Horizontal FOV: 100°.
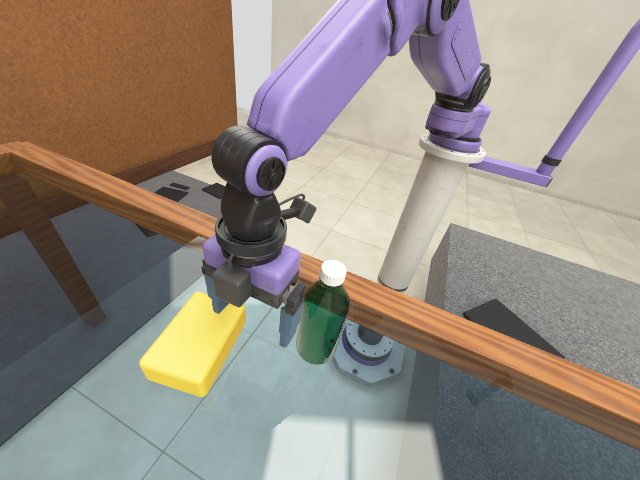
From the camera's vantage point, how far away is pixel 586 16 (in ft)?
7.749

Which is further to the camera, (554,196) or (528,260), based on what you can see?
(554,196)

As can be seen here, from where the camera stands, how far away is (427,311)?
0.527m

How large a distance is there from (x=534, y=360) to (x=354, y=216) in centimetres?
179.9

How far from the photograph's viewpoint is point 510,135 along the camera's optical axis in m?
3.018

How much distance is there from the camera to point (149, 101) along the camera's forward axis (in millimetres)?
2048

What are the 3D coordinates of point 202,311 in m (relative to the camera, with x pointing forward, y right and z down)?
(0.408, -0.179, 0.109)

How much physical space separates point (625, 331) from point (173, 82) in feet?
10.051

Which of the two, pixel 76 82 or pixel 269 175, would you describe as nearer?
pixel 269 175

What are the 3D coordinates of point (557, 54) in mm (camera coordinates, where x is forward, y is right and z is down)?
(2550, 2255, -1762)

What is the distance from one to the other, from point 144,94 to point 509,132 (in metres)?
3.575

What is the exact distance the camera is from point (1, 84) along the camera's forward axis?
1346 millimetres

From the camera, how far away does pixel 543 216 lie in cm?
271.1

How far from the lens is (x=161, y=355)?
349mm

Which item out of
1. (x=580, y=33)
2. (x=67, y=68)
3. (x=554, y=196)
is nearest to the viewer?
(x=67, y=68)

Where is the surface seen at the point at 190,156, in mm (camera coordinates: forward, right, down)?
(2541, -1225, -790)

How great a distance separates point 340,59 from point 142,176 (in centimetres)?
245.3

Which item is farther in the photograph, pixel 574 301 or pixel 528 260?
pixel 528 260

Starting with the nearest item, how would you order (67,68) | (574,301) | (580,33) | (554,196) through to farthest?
(574,301), (67,68), (580,33), (554,196)

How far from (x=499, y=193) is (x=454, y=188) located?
2.862 metres

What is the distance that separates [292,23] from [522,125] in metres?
2.943

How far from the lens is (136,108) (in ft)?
6.493

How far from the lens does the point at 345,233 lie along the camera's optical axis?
2.016 meters
